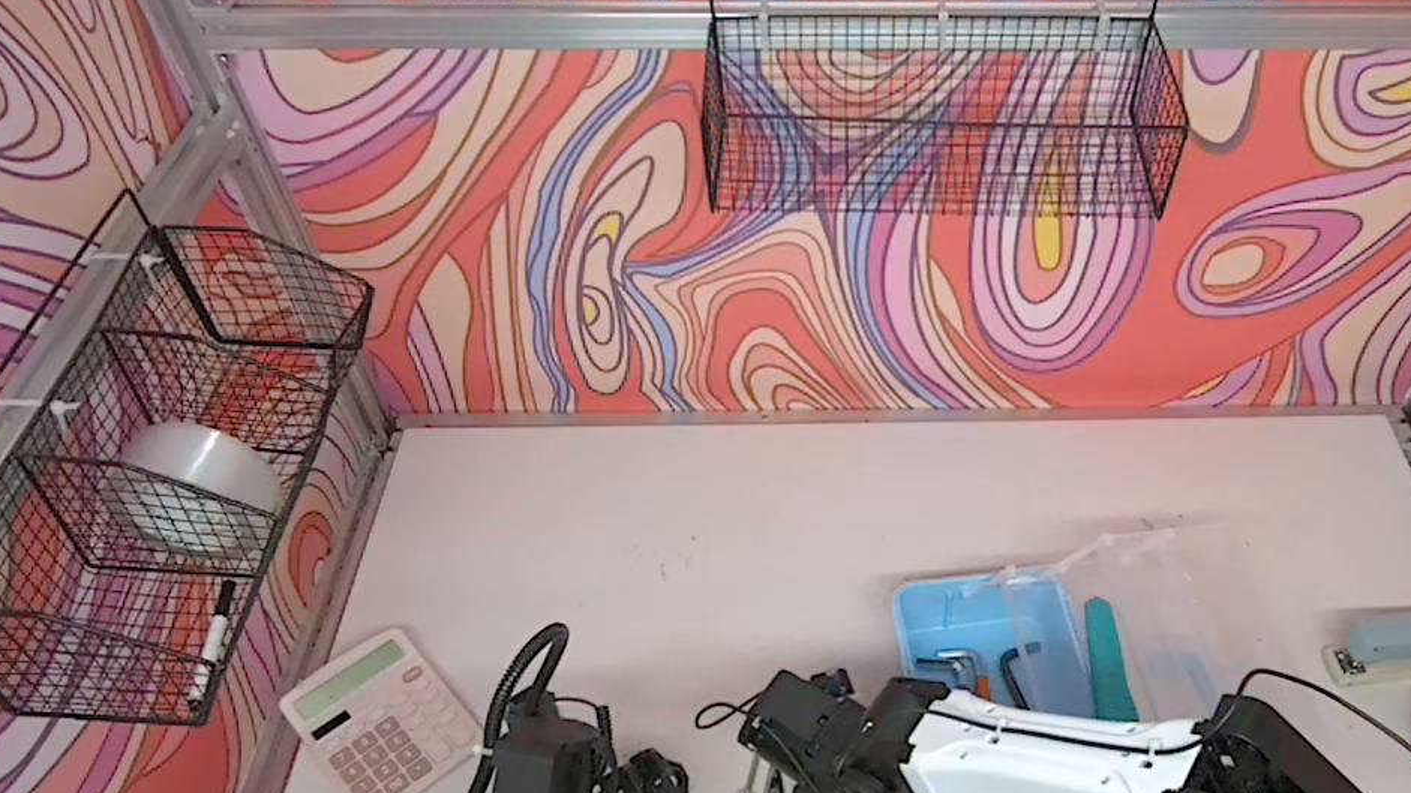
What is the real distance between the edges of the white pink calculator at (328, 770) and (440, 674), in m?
0.12
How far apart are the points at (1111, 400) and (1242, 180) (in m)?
0.30
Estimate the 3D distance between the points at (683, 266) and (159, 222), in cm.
46.0
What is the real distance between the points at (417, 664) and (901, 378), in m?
0.59
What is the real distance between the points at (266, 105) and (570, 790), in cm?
70.8
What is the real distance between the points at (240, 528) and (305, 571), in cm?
41.7
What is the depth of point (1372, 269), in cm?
115.6
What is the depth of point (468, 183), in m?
1.06
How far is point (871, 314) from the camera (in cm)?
118.3
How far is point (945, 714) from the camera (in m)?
0.66
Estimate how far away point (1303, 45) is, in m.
0.98
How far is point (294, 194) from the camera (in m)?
1.05
